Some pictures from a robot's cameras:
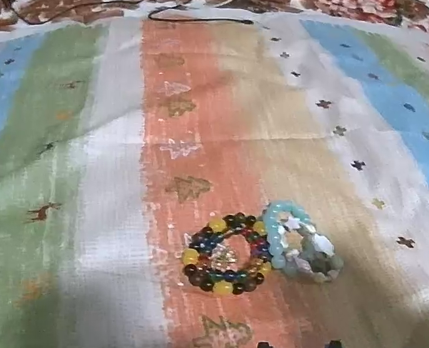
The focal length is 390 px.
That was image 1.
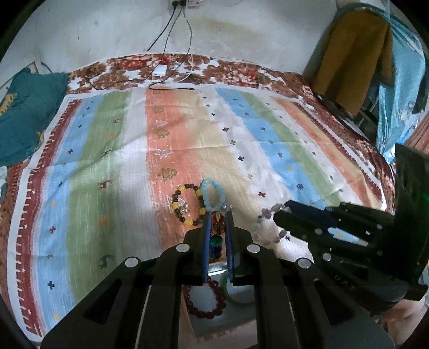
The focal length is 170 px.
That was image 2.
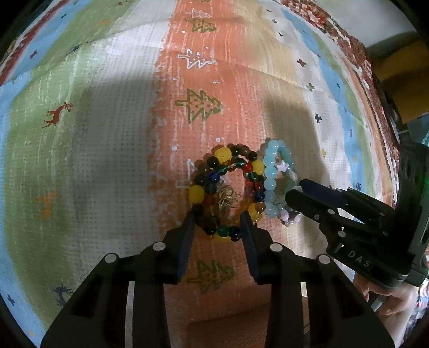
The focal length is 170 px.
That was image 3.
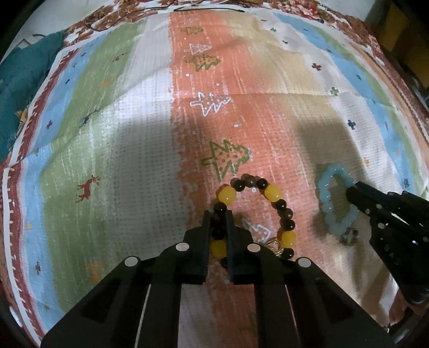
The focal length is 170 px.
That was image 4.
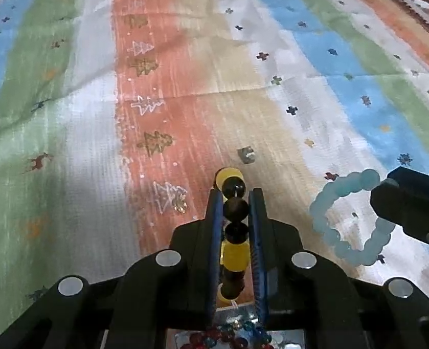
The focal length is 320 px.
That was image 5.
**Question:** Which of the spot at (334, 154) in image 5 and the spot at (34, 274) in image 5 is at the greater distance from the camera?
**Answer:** the spot at (334, 154) in image 5

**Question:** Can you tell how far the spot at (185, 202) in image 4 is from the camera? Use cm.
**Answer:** 12.6cm

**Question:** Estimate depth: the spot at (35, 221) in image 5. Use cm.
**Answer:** 28.2cm

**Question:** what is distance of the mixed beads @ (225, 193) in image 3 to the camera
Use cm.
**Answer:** 13.6cm

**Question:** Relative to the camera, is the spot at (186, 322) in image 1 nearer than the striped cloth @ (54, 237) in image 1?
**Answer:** yes

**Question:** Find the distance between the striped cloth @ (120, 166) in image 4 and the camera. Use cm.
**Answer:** 13.3cm

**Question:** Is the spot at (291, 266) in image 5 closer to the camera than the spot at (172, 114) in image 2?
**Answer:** yes

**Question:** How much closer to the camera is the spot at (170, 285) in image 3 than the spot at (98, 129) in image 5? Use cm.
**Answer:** 25.1cm

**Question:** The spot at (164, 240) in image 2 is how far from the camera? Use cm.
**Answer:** 24.9cm

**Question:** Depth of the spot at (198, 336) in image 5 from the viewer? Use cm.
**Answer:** 24.1cm

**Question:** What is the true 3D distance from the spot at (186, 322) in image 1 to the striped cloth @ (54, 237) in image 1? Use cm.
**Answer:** 14.1cm

